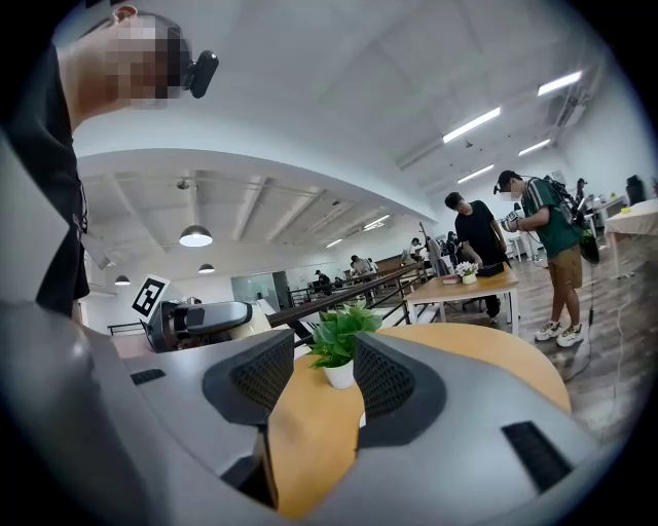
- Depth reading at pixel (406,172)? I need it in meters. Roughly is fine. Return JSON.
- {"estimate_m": 3.8}
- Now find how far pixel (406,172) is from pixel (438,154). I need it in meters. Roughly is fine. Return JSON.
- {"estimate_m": 1.0}
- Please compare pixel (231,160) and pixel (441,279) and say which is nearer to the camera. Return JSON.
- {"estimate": "pixel (231,160)"}
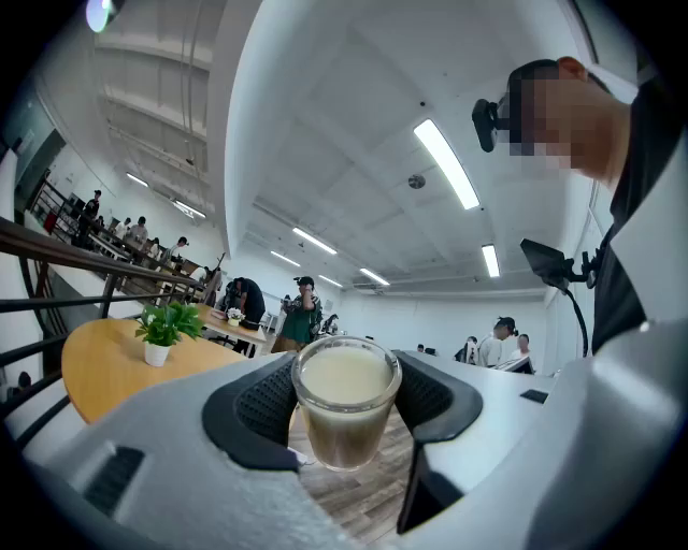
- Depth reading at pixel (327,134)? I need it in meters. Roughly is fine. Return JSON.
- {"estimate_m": 2.2}
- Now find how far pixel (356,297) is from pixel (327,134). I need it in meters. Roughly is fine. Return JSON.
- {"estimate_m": 5.9}
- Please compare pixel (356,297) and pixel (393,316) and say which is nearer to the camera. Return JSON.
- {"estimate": "pixel (393,316)"}
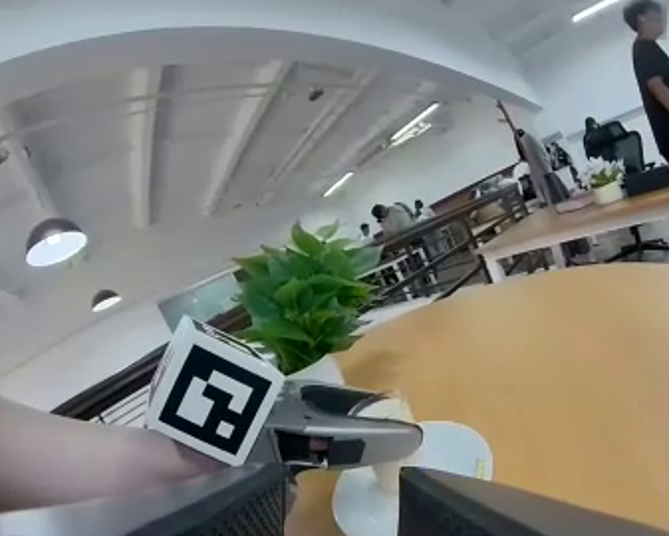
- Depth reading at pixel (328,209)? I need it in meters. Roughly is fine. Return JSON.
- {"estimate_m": 6.4}
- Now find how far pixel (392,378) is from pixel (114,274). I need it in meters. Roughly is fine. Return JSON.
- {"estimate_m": 6.6}
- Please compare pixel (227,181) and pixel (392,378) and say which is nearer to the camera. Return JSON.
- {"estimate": "pixel (392,378)"}
